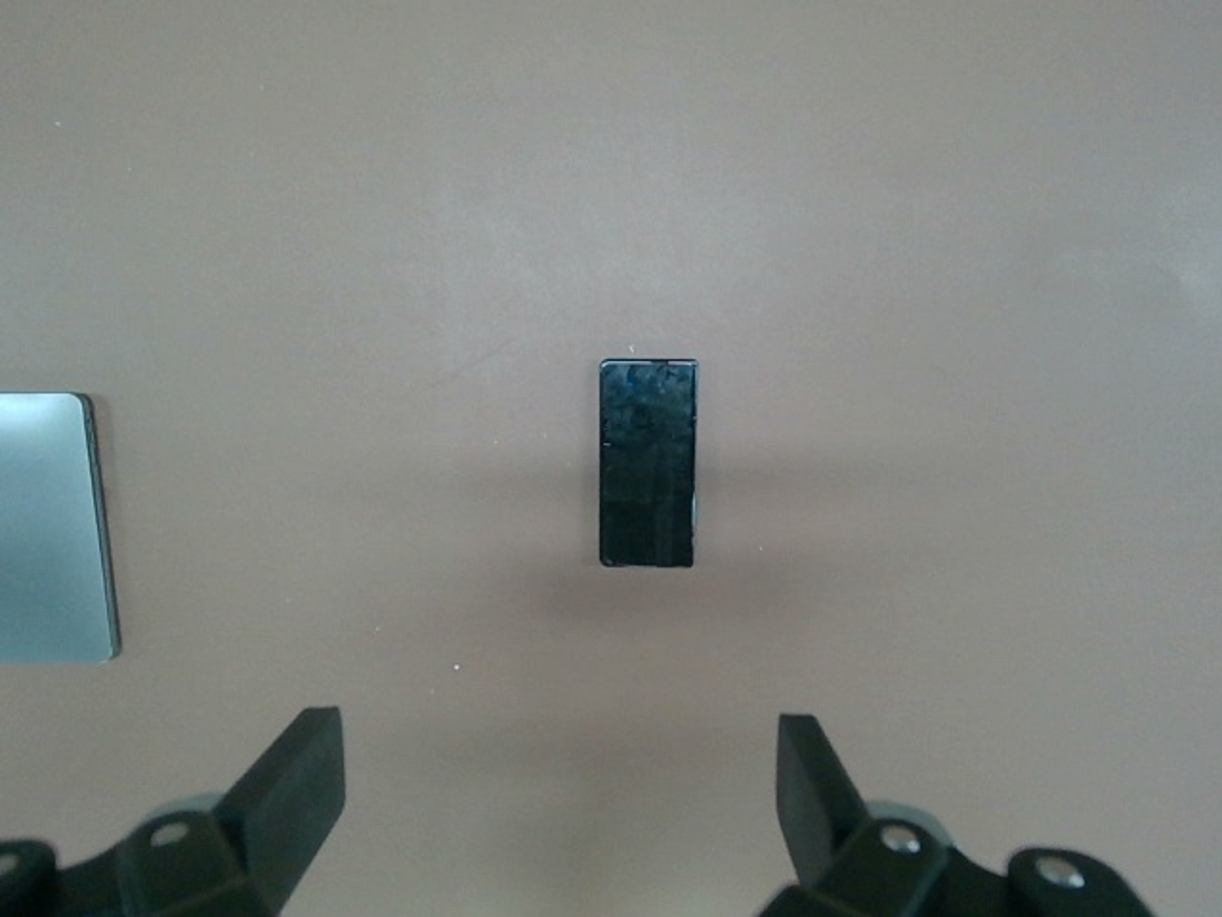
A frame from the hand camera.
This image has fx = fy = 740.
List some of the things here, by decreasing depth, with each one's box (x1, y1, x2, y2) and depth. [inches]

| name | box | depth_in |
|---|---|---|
| silver laptop | [0, 394, 118, 663] | 22.4 |
| black smartphone | [600, 359, 699, 567] | 21.7 |

